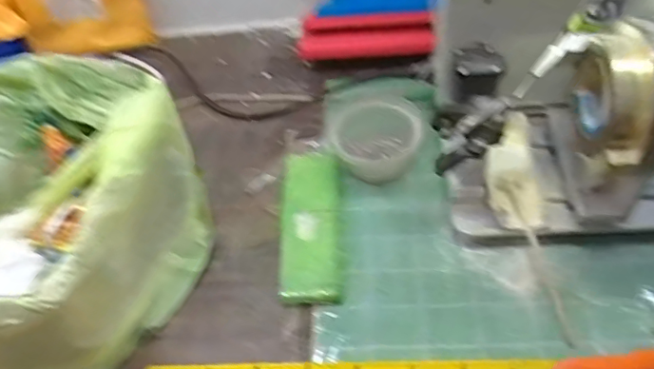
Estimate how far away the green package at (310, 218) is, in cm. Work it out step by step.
Endpoints: (311, 152), (310, 303)
True size ≈ 15.3 cm
Size in pixels = sqrt((311 - 310)^2 + (303 - 152)^2) = 151 px
Focal length ≈ 550 px
Depth = focal length * true size / size in pixels = 550 * 15.3 / 151 = 55.7 cm
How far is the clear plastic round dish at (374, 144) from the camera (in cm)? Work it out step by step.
Endpoints: (324, 137), (424, 137)
True size ≈ 11.0 cm
Size in pixels = 424 - 324 = 100 px
Depth = focal length * true size / size in pixels = 550 * 11.0 / 100 = 60.5 cm
